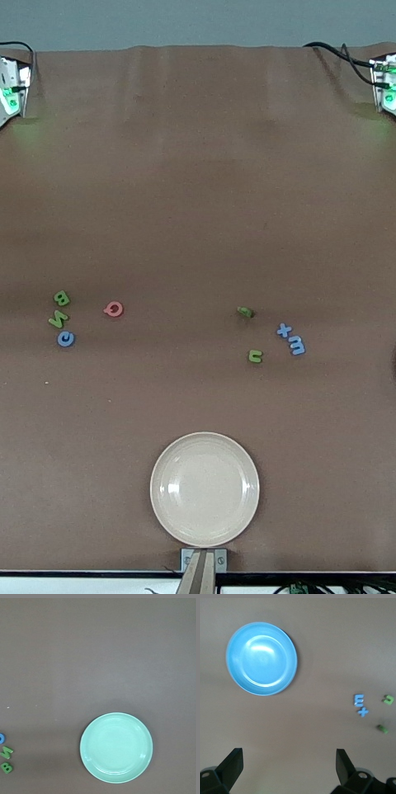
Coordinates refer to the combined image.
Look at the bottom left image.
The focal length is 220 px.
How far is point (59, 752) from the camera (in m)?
0.635
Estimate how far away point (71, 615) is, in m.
0.601
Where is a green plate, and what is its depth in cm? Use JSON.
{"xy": [116, 747], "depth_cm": 62.2}
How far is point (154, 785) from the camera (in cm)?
62.9
